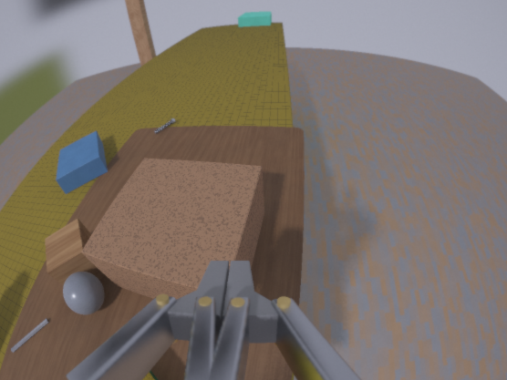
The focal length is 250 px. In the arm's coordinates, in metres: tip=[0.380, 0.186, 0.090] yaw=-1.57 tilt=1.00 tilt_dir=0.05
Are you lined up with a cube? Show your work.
Cube: at (68, 252)
Spot straight below the gripper: (246, 321)
Gap right in the image ≈ -0.156 m
Gap up in the image ≈ 0.033 m
Image right, in the arm's axes = (cos(yaw), sin(yaw)) = (cos(-1.57), sin(-1.57)) = (0.001, -1.000)
Image up, in the arm's axes = (-sin(yaw), cos(yaw)) = (1.000, 0.001)
Move = gap right × image right + gap up × image up = -0.156 × (0.001, -1.000) + 0.033 × (1.000, 0.001) = (0.033, 0.156) m
New position = tip + move = (0.380, 0.186) + (0.033, 0.156) = (0.413, 0.342) m
Distance to move = √(0.033² + 0.156²) = 0.159 m
Lined up (within 0.02 m)? 0.159 ≥ 0.02, so no
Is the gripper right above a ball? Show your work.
Ball: at (83, 292)
Spot straight below the gripper: (246, 321)
Gap right in the image ≈ -0.132 m
Gap up in the image ≈ 0.002 m
Image right, in the arm's axes = (cos(yaw), sin(yaw)) = (cos(-1.57), sin(-1.57)) = (0.001, -1.000)
Image up, in the arm's axes = (-sin(yaw), cos(yaw)) = (1.000, 0.001)
Move = gap right × image right + gap up × image up = -0.132 × (0.001, -1.000) + 0.002 × (1.000, 0.001) = (0.002, 0.132) m
New position = tip + move = (0.380, 0.186) + (0.002, 0.132) = (0.382, 0.318) m
Distance to move = √(0.002² + 0.132²) = 0.132 m
Lined up (within 0.02 m)? 0.132 ≥ 0.02, so no
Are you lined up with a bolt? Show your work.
Bolt: at (166, 126)
Spot straight below the gripper: (246, 321)
Gap right in the image ≈ -0.137 m
Gap up in the image ≈ 0.300 m
Image right, in the arm's axes = (cos(yaw), sin(yaw)) = (cos(-1.57), sin(-1.57)) = (0.001, -1.000)
Image up, in the arm's axes = (-sin(yaw), cos(yaw)) = (1.000, 0.001)
Move = gap right × image right + gap up × image up = -0.137 × (0.001, -1.000) + 0.300 × (1.000, 0.001) = (0.300, 0.137) m
New position = tip + move = (0.380, 0.186) + (0.300, 0.137) = (0.680, 0.323) m
Distance to move = √(0.300² + 0.137²) = 0.330 m
Lined up (within 0.02 m)? 0.330 ≥ 0.02, so no
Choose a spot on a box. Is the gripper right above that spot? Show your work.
Box: at (178, 224)
Spot straight below the gripper: (246, 321)
Gap right in the image ≈ -0.044 m
Gap up in the image ≈ 0.051 m
Image right, in the arm's axes = (cos(yaw), sin(yaw)) = (cos(-1.57), sin(-1.57)) = (0.001, -1.000)
Image up, in the arm's axes = (-sin(yaw), cos(yaw)) = (1.000, 0.001)
Move = gap right × image right + gap up × image up = -0.044 × (0.001, -1.000) + 0.051 × (1.000, 0.001) = (0.051, 0.044) m
New position = tip + move = (0.380, 0.186) + (0.051, 0.044) = (0.431, 0.230) m
Distance to move = √(0.051² + 0.044²) = 0.067 m
Lined up (within 0.02 m)? 0.067 ≥ 0.02, so no
